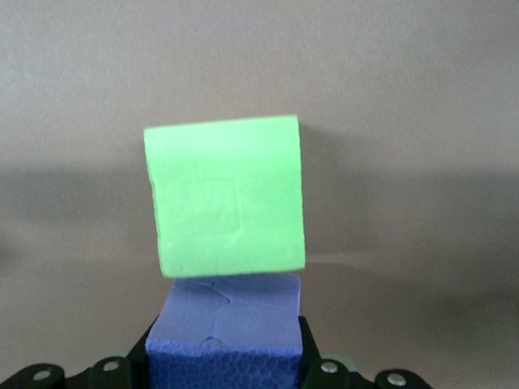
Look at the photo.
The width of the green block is 5.7 centimeters.
